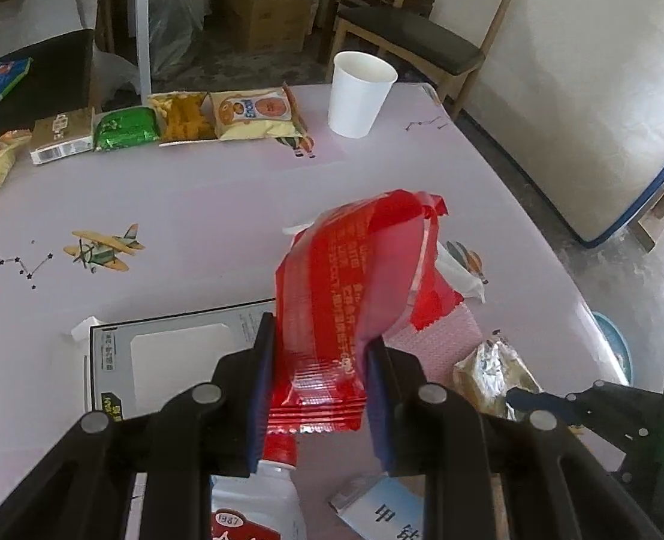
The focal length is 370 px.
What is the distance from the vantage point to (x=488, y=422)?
0.249 feet

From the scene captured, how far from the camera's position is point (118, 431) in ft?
0.219

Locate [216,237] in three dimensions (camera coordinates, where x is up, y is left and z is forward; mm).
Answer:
(26, 95, 290)

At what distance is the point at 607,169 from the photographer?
39.22 inches

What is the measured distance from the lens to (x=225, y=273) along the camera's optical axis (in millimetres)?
275

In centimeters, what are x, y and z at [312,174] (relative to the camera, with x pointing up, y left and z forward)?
(9.4, 1.9, 35.6)

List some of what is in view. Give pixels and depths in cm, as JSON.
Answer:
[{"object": "crumpled red wrapper", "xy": [343, 289], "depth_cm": 10.2}]

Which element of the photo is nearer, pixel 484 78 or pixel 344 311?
pixel 344 311

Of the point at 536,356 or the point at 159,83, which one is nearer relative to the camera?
the point at 536,356

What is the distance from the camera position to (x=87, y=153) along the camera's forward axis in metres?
0.304

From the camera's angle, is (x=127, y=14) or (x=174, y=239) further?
(x=127, y=14)

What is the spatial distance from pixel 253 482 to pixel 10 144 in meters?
0.389

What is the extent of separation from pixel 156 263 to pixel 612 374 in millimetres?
464

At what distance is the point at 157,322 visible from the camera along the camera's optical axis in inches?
8.42

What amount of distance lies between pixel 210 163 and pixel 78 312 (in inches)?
7.41

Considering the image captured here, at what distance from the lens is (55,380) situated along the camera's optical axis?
0.631 feet

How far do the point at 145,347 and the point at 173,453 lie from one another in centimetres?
16.7

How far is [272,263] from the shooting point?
290 millimetres
